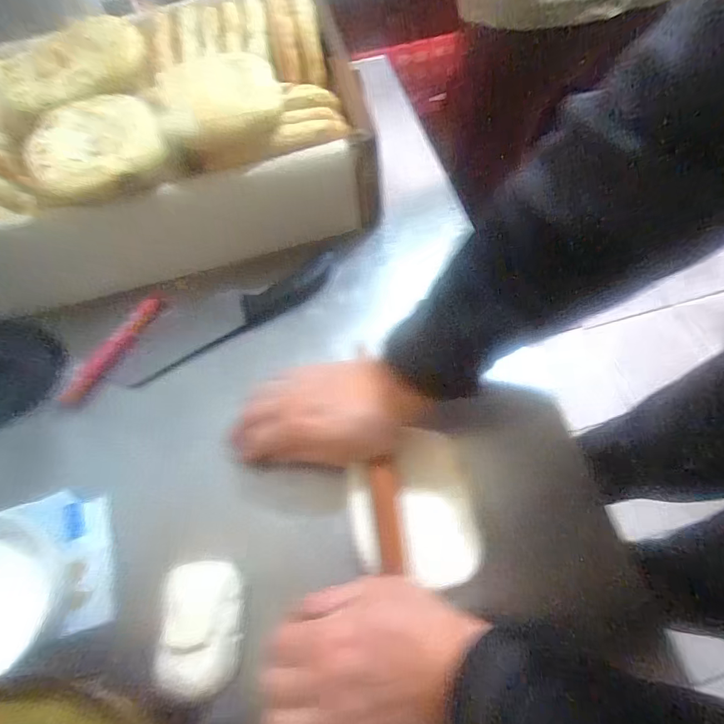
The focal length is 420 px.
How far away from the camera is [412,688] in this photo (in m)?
0.255

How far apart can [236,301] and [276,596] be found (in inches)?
11.26

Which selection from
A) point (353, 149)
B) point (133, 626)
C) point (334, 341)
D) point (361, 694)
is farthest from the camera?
point (334, 341)

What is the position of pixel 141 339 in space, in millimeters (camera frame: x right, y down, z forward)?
(-234, -24, 441)

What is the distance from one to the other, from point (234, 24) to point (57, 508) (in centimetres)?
56.4

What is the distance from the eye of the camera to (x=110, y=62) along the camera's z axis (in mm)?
431

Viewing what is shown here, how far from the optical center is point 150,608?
1.087 feet

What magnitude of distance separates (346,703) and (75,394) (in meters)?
0.371

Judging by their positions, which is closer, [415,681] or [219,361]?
[415,681]

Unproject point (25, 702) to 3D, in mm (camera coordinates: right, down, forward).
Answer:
(-222, 225, 275)

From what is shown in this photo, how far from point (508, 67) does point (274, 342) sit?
680 millimetres

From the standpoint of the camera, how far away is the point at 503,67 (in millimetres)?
736

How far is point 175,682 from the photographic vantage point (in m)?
0.287

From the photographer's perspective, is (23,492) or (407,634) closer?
(407,634)

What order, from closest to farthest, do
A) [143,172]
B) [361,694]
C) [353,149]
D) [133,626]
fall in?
[361,694] → [133,626] → [143,172] → [353,149]

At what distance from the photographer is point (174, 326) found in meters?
0.446

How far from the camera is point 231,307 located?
0.448 m

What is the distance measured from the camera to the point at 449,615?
273 millimetres

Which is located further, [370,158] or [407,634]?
[370,158]

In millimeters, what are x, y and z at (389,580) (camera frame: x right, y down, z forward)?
(20, 157, 297)

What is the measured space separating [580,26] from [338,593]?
901mm

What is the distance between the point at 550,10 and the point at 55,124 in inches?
29.13

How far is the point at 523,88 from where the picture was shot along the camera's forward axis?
772 mm
